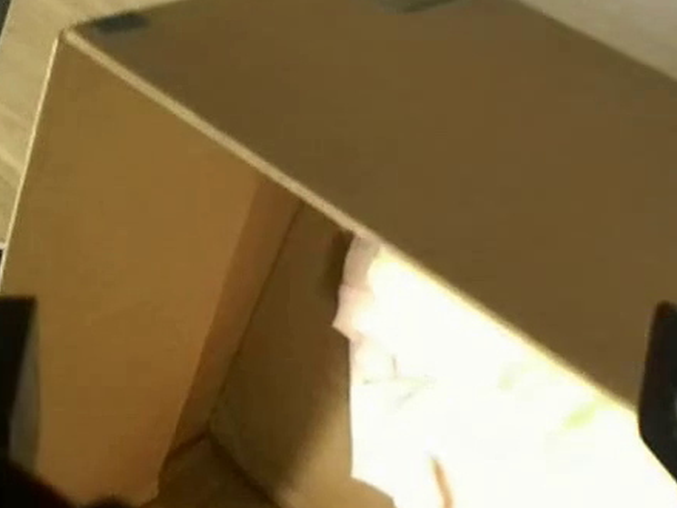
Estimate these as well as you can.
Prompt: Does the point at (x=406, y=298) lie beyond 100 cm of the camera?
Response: no

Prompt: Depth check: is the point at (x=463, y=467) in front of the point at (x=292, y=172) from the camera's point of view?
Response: no

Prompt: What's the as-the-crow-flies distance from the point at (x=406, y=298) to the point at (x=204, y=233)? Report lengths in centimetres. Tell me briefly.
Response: Taking depth into account, the point at (x=406, y=298) and the point at (x=204, y=233) are 12 cm apart.

